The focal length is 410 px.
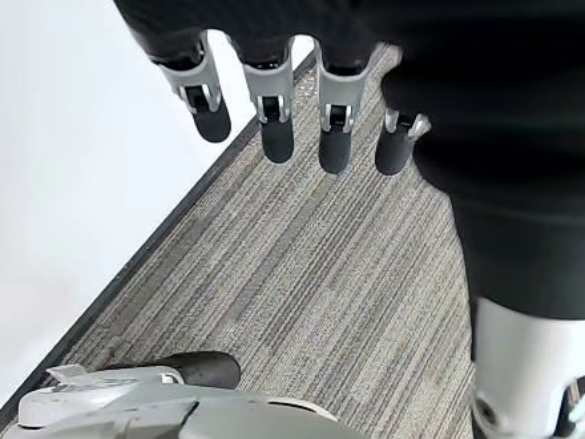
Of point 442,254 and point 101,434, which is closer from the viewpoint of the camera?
point 101,434

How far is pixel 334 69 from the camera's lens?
143 mm

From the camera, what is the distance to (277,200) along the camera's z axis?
67.4 cm

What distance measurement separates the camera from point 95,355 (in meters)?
0.544

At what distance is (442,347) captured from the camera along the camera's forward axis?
68.0 cm

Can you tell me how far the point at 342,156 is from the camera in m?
0.213

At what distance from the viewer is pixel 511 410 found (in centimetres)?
7.5

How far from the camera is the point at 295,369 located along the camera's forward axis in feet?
1.996

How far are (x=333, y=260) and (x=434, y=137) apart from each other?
61.4cm

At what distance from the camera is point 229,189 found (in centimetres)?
65.7

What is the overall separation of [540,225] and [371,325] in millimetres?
636

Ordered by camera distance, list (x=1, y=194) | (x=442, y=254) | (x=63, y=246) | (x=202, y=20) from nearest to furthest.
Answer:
(x=202, y=20)
(x=1, y=194)
(x=63, y=246)
(x=442, y=254)

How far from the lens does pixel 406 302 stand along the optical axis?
684 millimetres

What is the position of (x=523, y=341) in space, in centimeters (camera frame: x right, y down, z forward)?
(3.8, 2.0, 6.6)

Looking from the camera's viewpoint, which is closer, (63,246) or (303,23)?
(303,23)

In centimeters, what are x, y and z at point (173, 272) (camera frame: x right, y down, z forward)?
(-17.2, 7.6, 60.0)

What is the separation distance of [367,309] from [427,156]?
0.626 meters

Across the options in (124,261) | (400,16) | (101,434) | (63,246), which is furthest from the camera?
(124,261)

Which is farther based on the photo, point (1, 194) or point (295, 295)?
point (295, 295)

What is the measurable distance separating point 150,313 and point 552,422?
22.39 inches

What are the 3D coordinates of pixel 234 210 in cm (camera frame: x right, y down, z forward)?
(-8.9, -1.3, 65.0)

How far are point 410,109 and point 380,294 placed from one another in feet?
2.103

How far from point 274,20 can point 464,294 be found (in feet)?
2.398
